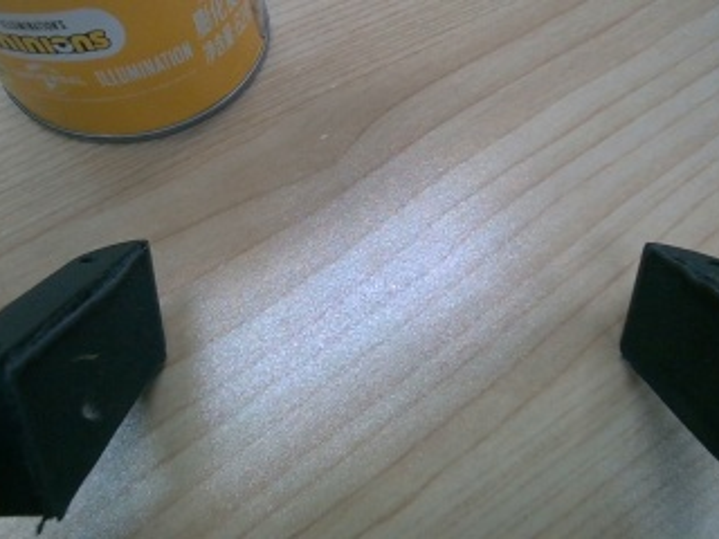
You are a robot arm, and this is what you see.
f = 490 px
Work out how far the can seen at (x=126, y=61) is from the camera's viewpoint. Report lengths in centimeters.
9.7

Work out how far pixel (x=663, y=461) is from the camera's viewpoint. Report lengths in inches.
3.5

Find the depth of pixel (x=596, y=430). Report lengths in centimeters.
9.2

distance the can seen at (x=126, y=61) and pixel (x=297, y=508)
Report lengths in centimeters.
9.2

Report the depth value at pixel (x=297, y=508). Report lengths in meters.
0.086

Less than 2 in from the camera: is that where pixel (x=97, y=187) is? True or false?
False

